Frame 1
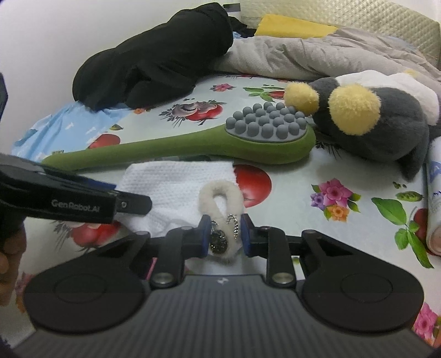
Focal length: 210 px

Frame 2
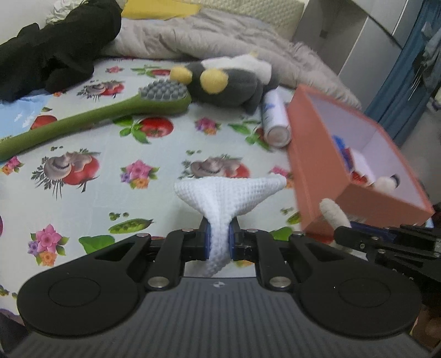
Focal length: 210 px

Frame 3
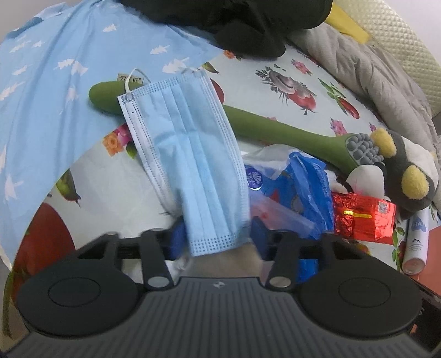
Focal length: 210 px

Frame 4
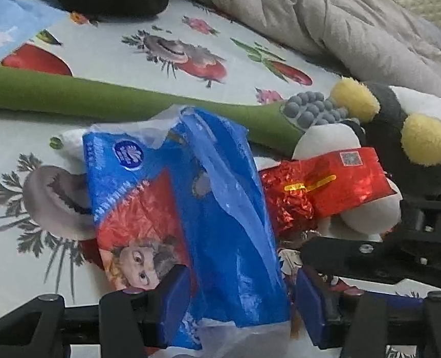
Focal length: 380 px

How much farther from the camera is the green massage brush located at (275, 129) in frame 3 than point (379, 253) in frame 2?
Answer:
126 mm
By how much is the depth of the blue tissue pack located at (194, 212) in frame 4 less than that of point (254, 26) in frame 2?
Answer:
761 mm
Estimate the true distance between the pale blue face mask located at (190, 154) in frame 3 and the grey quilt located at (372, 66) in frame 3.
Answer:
577 mm
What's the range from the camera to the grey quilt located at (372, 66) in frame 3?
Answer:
400 mm
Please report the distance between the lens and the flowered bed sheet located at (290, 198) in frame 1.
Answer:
199 mm
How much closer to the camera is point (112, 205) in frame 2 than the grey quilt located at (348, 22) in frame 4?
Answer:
370 mm
